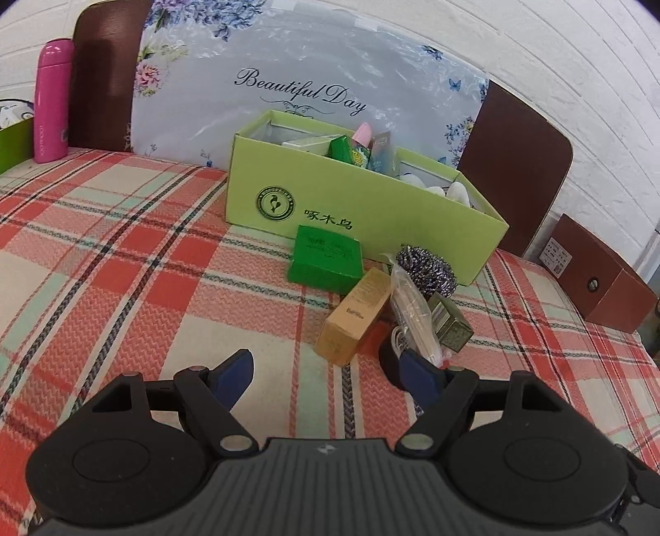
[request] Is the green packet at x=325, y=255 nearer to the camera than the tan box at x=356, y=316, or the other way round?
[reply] the tan box
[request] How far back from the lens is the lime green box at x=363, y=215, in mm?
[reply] 273 mm
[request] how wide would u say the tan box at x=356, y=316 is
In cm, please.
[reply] 2.5 cm
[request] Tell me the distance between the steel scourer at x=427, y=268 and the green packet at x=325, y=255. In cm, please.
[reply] 9.0 cm
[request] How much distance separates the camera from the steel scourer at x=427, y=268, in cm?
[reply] 26.0 cm
